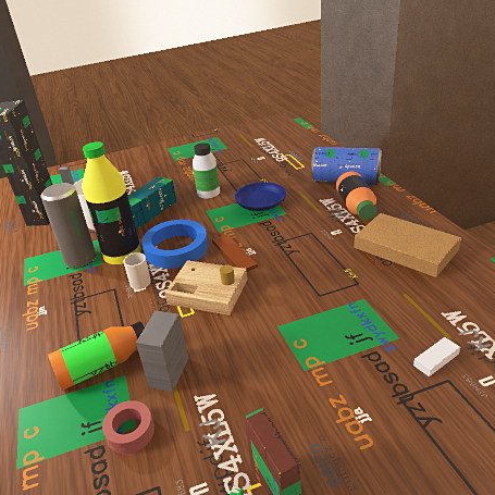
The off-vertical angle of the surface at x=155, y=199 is 1 deg.
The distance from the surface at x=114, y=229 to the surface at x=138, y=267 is 8.5cm.
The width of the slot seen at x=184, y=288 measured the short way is 1.7cm.
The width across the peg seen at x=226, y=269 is 1.9cm.
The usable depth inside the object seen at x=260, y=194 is 1.2cm.
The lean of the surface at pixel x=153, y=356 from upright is 0 deg.
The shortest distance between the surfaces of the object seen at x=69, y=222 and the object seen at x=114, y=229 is 1.1cm.
